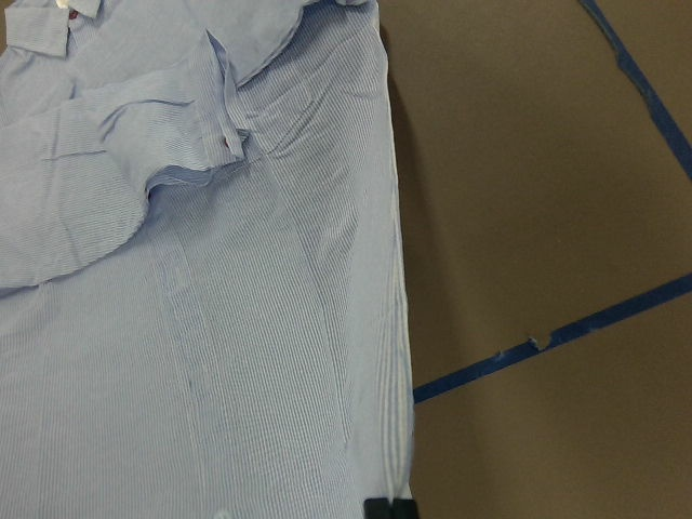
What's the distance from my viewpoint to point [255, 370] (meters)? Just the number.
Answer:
0.33
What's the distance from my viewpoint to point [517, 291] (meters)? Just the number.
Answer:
0.33
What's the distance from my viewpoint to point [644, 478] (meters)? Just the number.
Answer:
0.29
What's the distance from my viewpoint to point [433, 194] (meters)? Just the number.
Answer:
0.36
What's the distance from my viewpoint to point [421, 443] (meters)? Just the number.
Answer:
0.34
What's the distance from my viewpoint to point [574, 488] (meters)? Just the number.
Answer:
0.31
